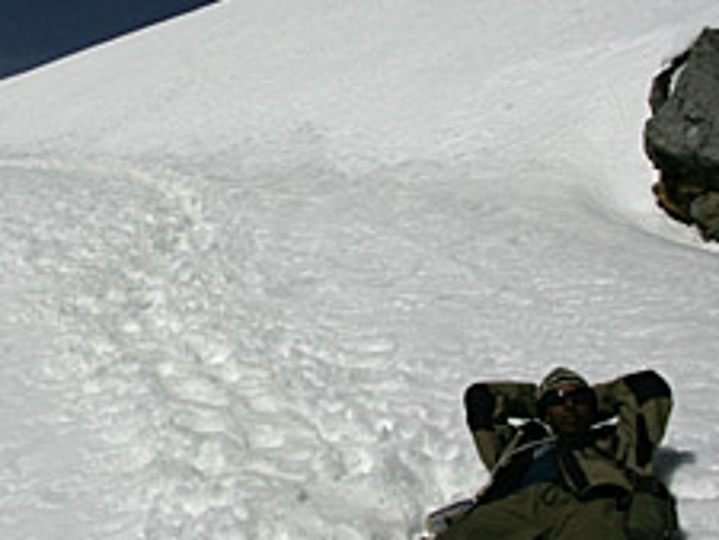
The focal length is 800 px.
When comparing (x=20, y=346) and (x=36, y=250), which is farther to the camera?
(x=36, y=250)

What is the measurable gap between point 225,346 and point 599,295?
12.3 feet

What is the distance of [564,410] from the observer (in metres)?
4.98

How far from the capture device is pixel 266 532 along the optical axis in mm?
5024

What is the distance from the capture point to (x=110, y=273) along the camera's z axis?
9920mm

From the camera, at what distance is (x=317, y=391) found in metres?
6.91

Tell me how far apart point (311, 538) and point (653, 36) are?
15236 millimetres

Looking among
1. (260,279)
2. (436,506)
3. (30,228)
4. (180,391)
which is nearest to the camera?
(436,506)

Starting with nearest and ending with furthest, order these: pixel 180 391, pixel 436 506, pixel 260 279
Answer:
pixel 436 506 → pixel 180 391 → pixel 260 279

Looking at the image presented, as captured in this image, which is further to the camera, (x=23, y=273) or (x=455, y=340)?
(x=23, y=273)

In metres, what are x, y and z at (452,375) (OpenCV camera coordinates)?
(0.66, 0.84, 7.11)

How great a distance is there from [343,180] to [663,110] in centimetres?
519

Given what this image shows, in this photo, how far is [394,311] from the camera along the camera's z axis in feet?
28.1

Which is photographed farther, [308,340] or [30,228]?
[30,228]

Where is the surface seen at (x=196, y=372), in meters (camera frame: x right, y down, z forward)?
(-1.56, 0.94, 7.35)

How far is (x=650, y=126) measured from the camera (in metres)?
12.3

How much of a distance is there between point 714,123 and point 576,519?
8085 mm

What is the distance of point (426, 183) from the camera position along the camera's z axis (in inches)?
562

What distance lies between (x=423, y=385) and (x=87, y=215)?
7508 mm

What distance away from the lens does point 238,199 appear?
13295 mm

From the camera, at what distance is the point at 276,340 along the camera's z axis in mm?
7931

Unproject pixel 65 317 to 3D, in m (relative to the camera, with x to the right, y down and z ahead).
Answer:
(-3.34, 0.56, 8.57)

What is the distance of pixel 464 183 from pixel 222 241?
15.6ft
